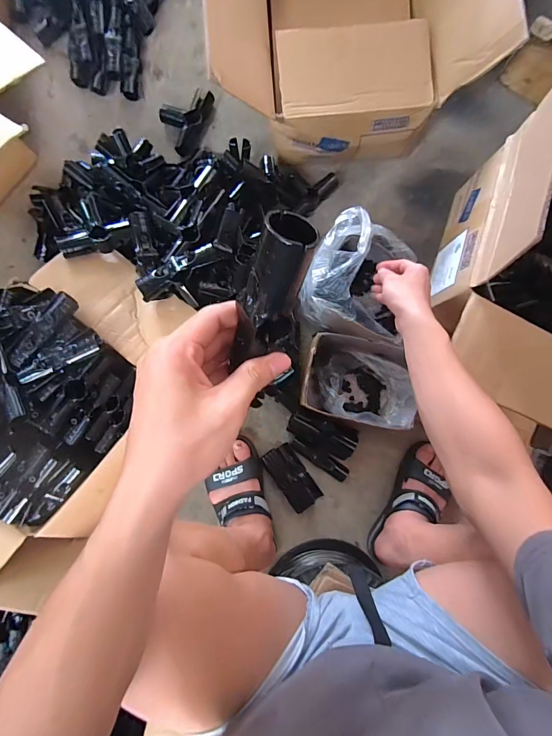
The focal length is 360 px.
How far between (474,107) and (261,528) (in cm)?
100.8

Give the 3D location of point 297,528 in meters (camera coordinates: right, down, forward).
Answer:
(0.044, 0.324, 0.703)

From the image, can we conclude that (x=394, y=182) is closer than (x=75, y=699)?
No

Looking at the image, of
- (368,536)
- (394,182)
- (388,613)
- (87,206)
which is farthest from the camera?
(394,182)

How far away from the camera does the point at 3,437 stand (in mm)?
528

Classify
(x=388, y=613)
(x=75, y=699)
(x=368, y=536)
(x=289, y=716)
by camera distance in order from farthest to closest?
(x=368, y=536)
(x=388, y=613)
(x=289, y=716)
(x=75, y=699)

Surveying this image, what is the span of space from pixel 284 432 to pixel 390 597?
333mm

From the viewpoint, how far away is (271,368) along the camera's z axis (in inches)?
9.84

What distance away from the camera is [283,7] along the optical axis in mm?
731

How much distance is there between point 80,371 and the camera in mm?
548

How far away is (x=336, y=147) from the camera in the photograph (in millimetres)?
698

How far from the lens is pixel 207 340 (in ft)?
0.782

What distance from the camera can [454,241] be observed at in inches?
24.45

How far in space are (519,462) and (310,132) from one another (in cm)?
64.2

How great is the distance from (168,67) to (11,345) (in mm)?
660

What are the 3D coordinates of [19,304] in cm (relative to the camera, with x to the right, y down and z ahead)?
(-40.1, -9.7, 56.8)

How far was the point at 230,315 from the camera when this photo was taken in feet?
0.806

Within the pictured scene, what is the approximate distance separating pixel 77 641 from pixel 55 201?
27.31 inches

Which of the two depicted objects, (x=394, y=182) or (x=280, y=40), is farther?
(x=394, y=182)

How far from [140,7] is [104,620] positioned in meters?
1.045

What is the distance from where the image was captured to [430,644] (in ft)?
1.381

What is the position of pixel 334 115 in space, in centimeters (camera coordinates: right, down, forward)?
(10.5, -45.1, 65.9)

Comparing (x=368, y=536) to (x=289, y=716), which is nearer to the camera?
(x=289, y=716)
